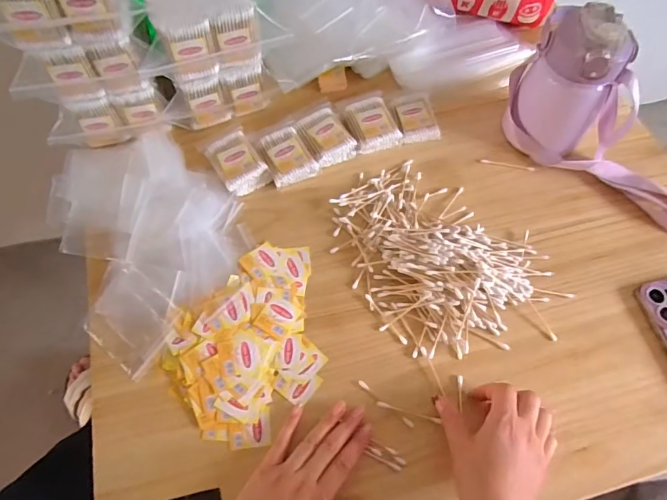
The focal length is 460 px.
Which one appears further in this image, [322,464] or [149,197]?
[149,197]

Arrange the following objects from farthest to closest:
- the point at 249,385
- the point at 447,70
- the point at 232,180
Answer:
the point at 447,70 > the point at 232,180 > the point at 249,385

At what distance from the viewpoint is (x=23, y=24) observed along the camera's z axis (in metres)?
0.477

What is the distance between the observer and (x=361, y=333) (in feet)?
1.677

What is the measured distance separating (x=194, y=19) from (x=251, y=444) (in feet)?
1.553

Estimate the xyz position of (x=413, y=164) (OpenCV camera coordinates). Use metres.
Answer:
(0.106, -0.114, 0.607)

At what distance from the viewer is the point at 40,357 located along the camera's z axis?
1.040 metres

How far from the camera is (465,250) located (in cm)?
51.5

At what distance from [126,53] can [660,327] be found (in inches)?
26.85

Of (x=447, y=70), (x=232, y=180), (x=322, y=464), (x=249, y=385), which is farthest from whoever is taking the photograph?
(x=447, y=70)

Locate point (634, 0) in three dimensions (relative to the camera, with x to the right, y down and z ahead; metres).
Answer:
(1.009, -0.834, 1.519)

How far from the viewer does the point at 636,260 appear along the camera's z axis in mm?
553

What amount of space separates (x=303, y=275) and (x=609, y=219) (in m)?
0.400

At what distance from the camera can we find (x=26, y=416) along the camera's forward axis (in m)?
1.029

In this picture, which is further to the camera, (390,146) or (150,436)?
(390,146)

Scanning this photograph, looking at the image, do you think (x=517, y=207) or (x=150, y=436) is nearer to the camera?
(x=150, y=436)

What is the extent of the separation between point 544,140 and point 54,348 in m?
1.082

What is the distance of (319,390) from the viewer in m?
0.486

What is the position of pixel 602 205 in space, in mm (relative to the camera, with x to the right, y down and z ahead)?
(350, -58, 590)

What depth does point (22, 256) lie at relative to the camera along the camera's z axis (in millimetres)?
1061

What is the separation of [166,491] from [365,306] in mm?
275

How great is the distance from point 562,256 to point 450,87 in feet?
0.936

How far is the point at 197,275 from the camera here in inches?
20.81
